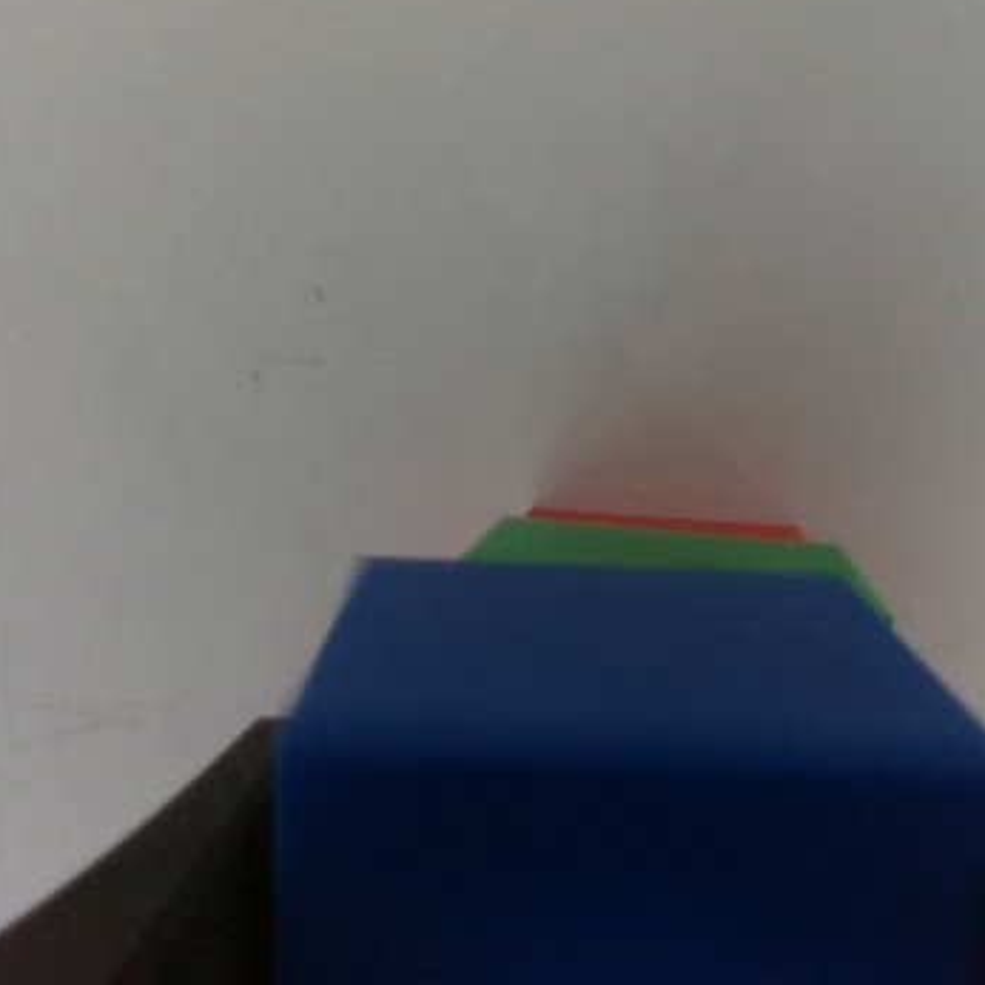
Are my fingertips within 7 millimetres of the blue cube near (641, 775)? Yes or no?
no
